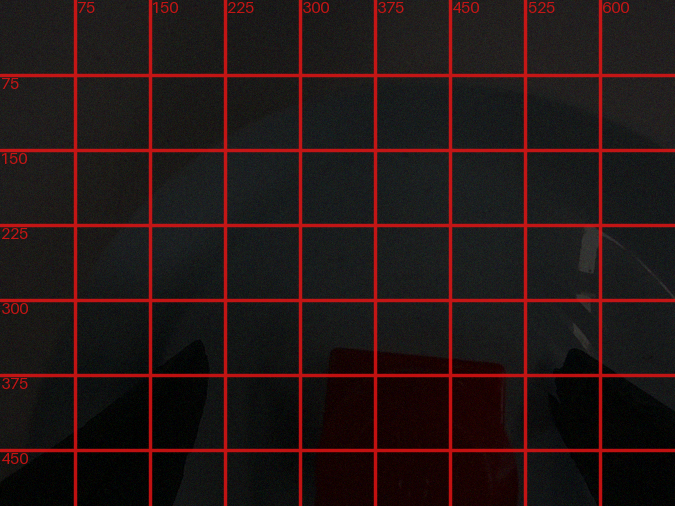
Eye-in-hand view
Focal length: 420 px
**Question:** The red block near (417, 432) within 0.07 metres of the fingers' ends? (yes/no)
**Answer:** yes

